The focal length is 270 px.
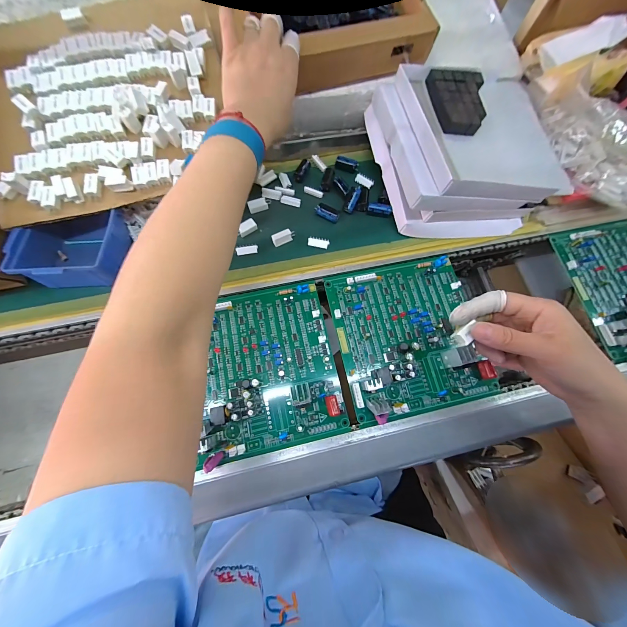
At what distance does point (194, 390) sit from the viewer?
0.168 metres

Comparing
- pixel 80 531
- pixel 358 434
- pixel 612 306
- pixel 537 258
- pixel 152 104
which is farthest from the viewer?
pixel 537 258

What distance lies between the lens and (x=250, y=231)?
357 millimetres

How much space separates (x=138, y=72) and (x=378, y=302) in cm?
41.3

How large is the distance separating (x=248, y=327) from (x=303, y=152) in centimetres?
27.7

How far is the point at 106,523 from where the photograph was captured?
0.103 metres

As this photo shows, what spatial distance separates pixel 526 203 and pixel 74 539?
49.8cm

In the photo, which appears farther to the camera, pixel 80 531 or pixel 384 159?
pixel 384 159

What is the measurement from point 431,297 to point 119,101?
437 millimetres

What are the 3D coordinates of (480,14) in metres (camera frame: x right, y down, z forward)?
(0.261, -0.468, 0.416)

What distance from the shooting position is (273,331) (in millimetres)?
329

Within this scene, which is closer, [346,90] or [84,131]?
[84,131]

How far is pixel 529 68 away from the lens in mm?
389

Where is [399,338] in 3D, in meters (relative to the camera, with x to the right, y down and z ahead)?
(0.108, 0.031, 0.333)

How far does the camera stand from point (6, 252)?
0.283 m

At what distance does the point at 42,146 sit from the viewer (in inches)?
11.97

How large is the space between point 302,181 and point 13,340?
0.420 metres

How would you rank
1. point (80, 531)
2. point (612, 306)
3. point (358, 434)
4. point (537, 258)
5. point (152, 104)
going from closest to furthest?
point (80, 531) → point (358, 434) → point (152, 104) → point (612, 306) → point (537, 258)

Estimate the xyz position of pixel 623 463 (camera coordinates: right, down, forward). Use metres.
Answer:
(0.263, 0.128, 0.225)

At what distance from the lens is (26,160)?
0.301m

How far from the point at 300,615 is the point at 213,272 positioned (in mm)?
243

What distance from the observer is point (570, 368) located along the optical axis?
20.3 centimetres
